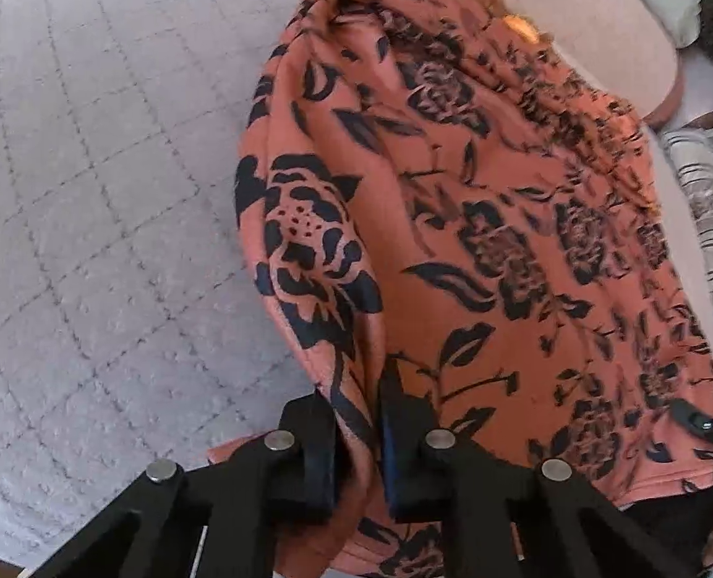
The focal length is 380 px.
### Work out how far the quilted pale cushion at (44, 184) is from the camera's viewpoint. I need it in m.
0.11 metres

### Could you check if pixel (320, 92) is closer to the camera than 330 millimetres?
yes

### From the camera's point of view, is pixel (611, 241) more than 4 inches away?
yes

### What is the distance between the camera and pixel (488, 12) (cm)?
30 centimetres

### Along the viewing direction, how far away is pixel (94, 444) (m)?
0.10 metres

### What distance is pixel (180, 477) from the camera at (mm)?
65 millimetres

